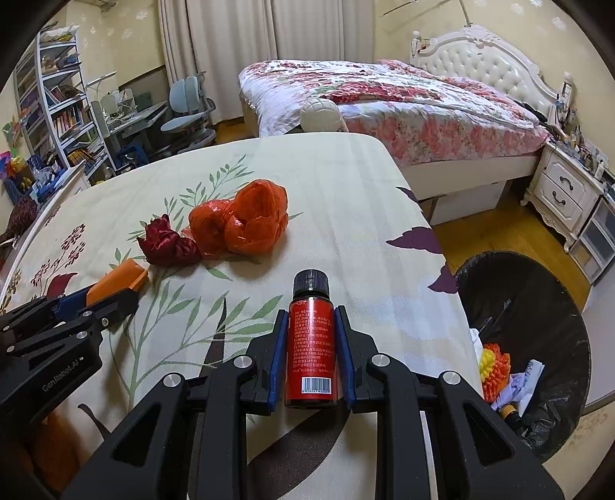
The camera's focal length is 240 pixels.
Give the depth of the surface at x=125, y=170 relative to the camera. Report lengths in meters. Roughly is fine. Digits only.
1.28
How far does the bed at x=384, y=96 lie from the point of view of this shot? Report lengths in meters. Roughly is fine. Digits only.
0.53
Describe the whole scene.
In a bedroom, a robot gripper holds a red bottle above a pale table with a leaf pattern, where crumpled orange and dark red plastic bags lie. A bin lined with a black bag stands to the right of the table. Behind it are a bed with floral bedding, a white nightstand, a shelf of books and a desk with a chair.
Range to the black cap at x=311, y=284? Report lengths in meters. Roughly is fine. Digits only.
0.12
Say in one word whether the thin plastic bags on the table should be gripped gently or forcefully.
Gently
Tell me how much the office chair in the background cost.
I can't tell what the chair cost from a photo.
